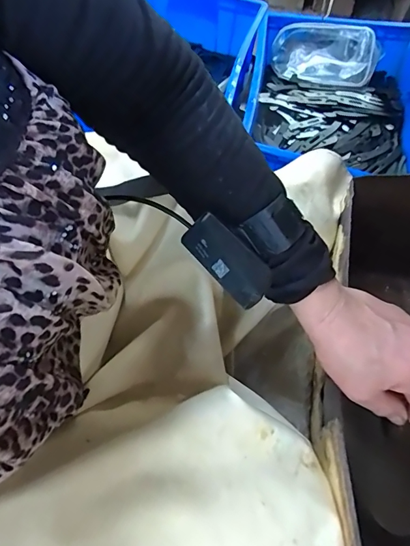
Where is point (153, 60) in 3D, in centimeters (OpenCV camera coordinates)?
(-3.3, -13.8, 25.3)

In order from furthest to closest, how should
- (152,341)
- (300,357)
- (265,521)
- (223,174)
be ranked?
(300,357)
(152,341)
(265,521)
(223,174)

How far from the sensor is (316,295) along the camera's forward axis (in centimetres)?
31.7

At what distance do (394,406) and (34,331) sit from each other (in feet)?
0.919

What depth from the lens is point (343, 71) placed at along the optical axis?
2.430 ft

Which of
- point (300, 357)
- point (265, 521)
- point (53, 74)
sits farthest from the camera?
point (300, 357)

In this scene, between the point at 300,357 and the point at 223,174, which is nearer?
the point at 223,174

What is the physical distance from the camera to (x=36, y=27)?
0.669ft

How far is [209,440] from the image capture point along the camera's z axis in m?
0.337

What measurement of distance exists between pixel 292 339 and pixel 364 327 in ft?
0.502

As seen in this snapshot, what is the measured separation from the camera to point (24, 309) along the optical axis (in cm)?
19.6

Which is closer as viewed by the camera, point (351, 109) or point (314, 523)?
point (314, 523)

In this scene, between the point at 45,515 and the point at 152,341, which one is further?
the point at 152,341

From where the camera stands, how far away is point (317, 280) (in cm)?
31.8

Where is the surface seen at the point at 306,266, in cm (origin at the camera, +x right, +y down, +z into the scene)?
(7.9, -0.6, 31.4)

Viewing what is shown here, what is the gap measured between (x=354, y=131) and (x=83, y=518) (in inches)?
26.28

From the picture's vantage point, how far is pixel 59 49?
8.50 inches

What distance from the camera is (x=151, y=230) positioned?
1.357 feet

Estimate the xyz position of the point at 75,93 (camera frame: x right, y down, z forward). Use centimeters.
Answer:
(-7.8, -11.0, 24.2)

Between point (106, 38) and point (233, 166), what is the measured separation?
11.4cm

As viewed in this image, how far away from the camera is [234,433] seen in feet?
1.115

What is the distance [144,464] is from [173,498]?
32 mm

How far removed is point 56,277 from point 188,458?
195 mm
